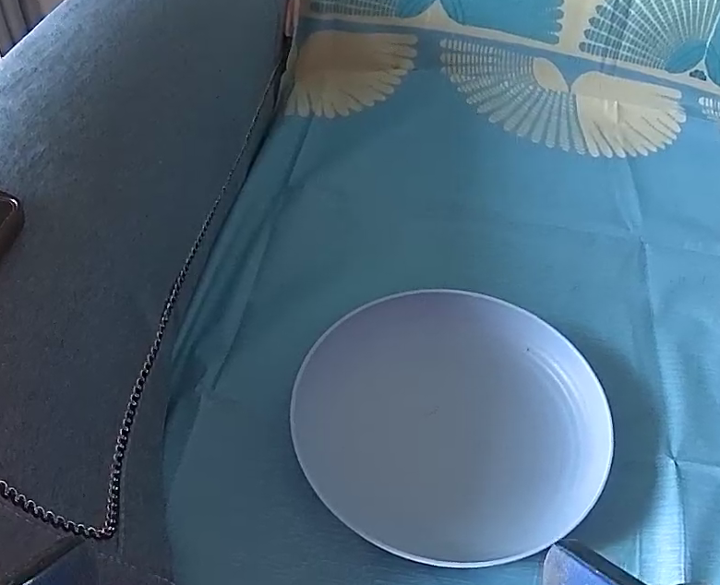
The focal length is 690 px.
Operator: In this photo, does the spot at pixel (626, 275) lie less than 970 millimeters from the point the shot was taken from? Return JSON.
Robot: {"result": true}
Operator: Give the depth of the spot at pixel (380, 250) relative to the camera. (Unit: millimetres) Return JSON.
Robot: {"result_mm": 538}
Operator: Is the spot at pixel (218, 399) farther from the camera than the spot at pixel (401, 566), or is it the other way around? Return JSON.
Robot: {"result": "spot at pixel (218, 399)"}
